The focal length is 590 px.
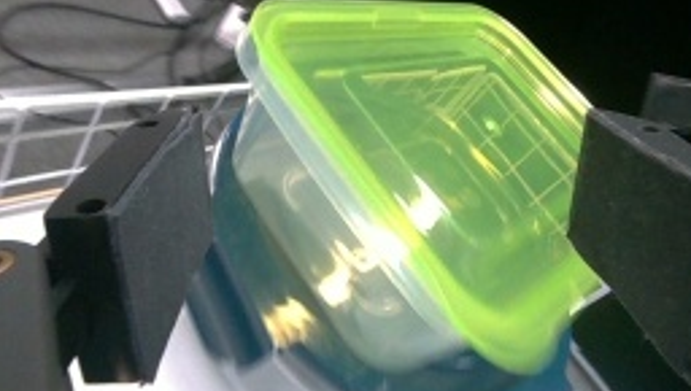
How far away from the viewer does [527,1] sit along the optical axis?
4.457ft

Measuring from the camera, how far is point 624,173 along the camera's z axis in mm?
95

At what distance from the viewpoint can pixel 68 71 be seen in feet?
4.377

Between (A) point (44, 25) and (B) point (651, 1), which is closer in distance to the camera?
(B) point (651, 1)

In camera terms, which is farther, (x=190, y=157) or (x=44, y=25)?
(x=44, y=25)

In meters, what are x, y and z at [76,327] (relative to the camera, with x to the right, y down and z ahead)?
(-0.035, 0.017, 0.077)

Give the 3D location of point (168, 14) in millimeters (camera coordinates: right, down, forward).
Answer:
(-497, -509, 1626)

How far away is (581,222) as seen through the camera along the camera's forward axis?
0.366 feet

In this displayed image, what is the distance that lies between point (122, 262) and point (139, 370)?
17 mm

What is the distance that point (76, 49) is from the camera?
138.8 centimetres

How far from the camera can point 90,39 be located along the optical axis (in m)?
1.432

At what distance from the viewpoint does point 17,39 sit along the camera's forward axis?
4.311 ft

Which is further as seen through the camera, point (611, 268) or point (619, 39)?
point (619, 39)

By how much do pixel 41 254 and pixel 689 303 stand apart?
8.6cm

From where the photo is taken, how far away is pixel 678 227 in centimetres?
8.1

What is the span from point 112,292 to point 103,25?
5.201 ft

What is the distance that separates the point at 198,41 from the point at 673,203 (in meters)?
1.683
